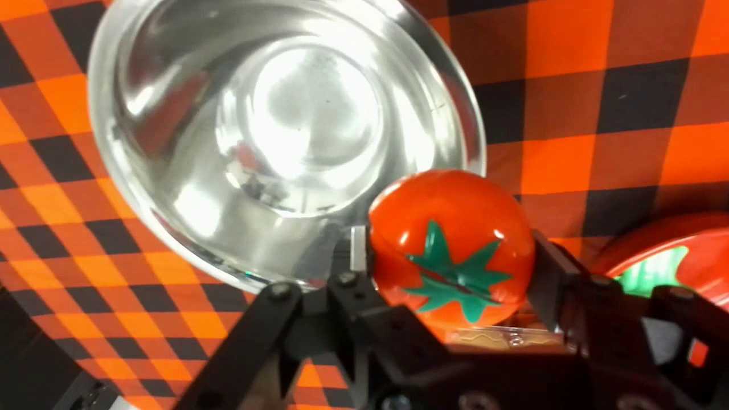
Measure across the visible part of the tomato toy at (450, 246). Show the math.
Physical size ≈ 5.6 cm
Endpoints: (428, 171), (473, 325)
Apparent size = √((473 − 428)² + (325 − 171)²) = 160 px
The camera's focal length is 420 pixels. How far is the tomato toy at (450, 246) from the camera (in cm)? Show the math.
Distance = focal length × physical size / apparent size = 420 × 5.6 / 160 = 14.7 cm
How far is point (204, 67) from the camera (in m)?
0.219
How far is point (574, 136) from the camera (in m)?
0.256
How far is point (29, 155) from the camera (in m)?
0.337
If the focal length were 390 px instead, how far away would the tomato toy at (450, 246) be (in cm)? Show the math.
Distance = focal length × physical size / apparent size = 390 × 5.6 / 160 = 13.7 cm
